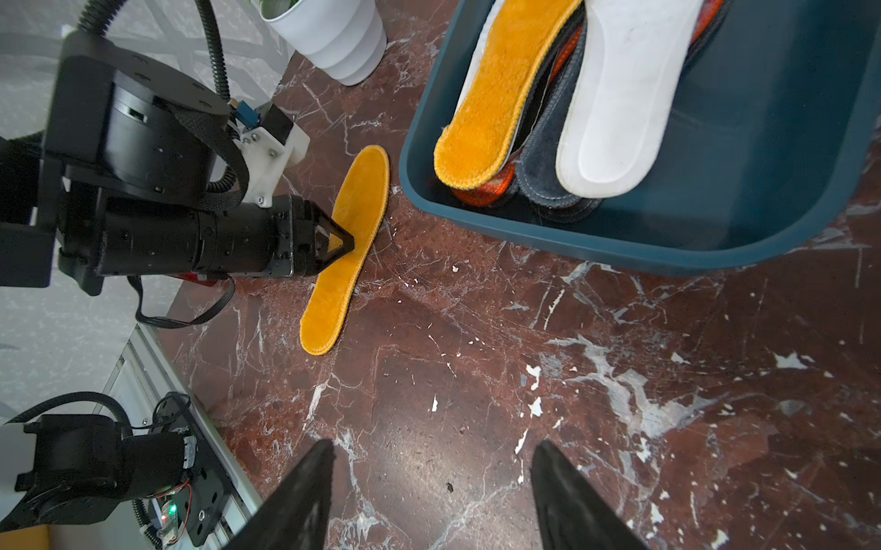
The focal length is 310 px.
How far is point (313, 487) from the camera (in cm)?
7.8
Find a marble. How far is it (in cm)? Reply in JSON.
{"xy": [702, 388], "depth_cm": 18.7}
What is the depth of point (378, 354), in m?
0.30
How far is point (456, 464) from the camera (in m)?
0.24
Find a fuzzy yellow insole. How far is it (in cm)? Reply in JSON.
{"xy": [362, 199], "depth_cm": 36.5}
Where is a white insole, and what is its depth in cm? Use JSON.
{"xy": [638, 31], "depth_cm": 21.1}
